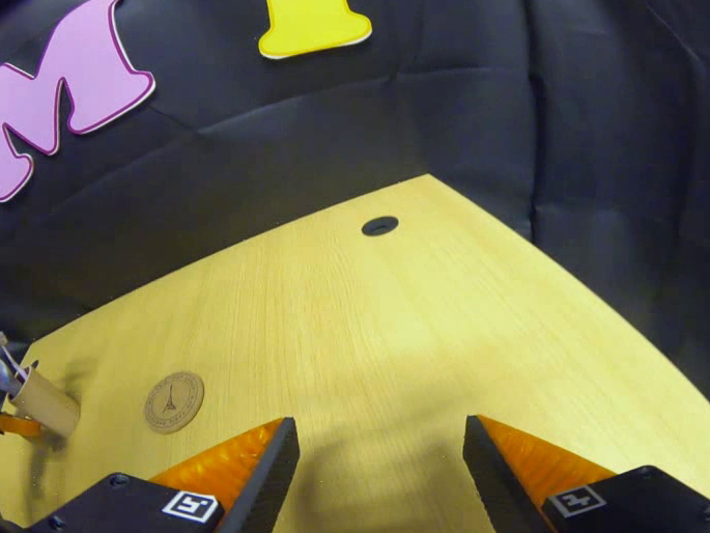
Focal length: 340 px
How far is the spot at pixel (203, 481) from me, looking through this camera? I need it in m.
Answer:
0.085
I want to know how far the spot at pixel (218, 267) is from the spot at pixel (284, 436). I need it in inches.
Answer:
18.0
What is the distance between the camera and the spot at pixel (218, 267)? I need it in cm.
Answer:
52.9
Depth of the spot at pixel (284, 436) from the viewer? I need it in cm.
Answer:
12.7
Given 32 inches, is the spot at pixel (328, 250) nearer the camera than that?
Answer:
yep
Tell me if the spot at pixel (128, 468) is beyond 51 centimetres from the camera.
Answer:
nope
